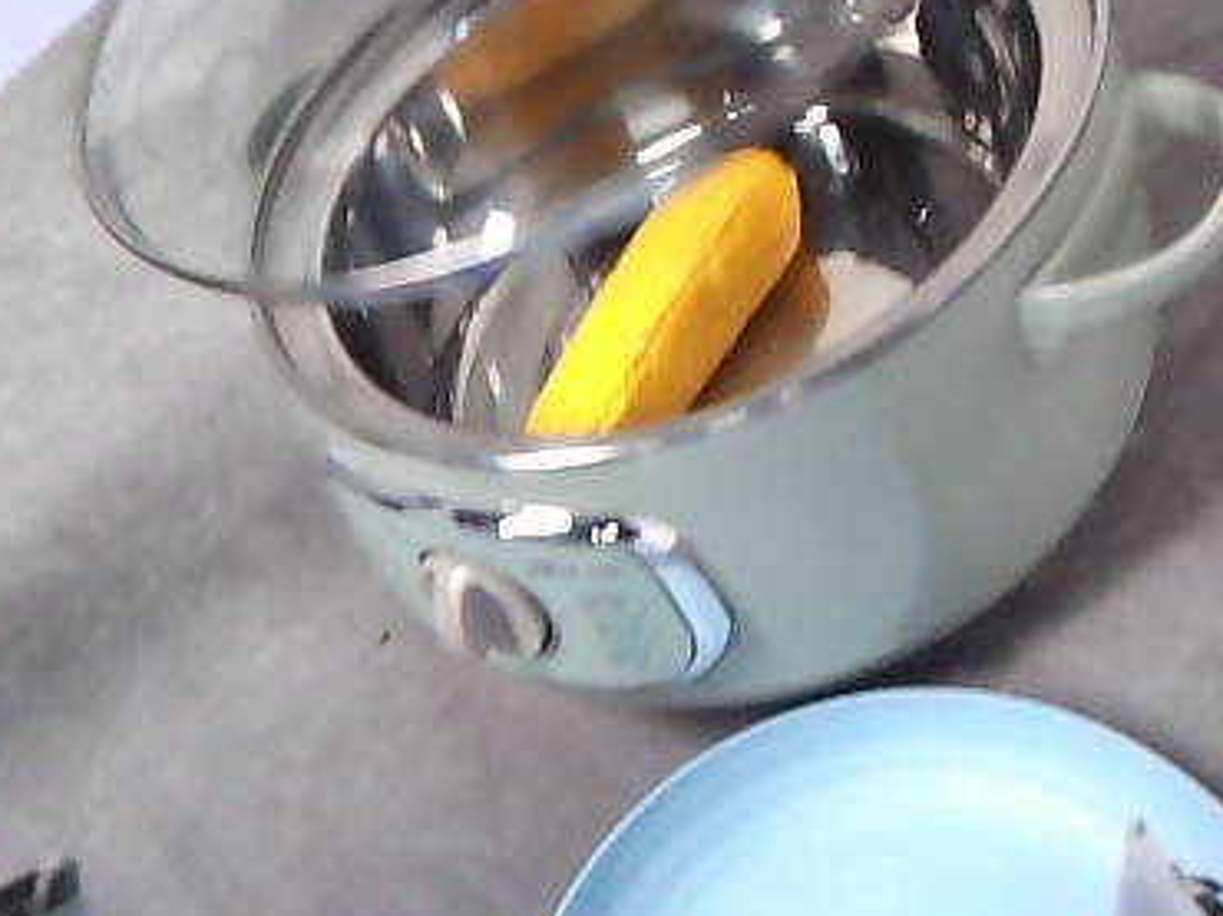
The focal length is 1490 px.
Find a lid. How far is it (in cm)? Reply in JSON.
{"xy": [471, 54], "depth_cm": 46.3}
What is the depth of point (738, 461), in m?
0.343
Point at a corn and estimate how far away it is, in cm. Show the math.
Location: (705, 256)
Edge pixels: (615, 267), (729, 346)
Size in pixels = √((729 − 615)² + (346 − 267)²) = 139 px
True size ≈ 4.1 cm
Distance = focal length × true size / size in pixels = 1490 × 4.1 / 139 = 43.9 cm
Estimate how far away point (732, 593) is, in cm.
37.4
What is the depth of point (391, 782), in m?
0.478
